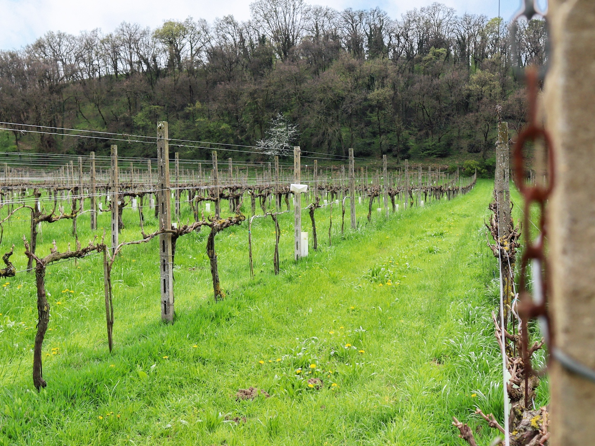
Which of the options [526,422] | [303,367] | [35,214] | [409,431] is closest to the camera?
[526,422]

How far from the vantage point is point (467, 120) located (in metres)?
53.8

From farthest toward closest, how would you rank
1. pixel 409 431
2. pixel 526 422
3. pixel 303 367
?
1. pixel 303 367
2. pixel 409 431
3. pixel 526 422

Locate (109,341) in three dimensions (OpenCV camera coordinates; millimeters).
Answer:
(-2185, 1392, 5752)

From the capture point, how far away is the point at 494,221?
856 centimetres

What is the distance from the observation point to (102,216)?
64.6ft

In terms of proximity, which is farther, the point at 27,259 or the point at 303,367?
the point at 27,259

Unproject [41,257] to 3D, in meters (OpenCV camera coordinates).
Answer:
(-6.11, 0.82, 11.99)

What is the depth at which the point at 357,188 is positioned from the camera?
2940 centimetres

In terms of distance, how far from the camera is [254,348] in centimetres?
568

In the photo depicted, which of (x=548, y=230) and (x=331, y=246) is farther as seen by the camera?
(x=331, y=246)

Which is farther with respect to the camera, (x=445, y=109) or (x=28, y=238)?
(x=445, y=109)

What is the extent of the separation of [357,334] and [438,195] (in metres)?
25.9

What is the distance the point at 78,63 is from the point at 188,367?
71137 mm

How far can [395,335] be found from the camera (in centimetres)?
563

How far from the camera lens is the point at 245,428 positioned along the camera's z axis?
404 cm

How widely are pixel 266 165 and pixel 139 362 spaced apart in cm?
3990

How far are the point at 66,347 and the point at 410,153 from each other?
178 feet

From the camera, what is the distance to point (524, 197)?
64 centimetres

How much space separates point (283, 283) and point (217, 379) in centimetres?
336

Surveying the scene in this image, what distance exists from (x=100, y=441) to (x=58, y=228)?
13.5 metres

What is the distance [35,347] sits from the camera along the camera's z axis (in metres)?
4.71

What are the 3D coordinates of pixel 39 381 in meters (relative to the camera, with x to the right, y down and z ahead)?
(-2.50, 1.56, 4.87)
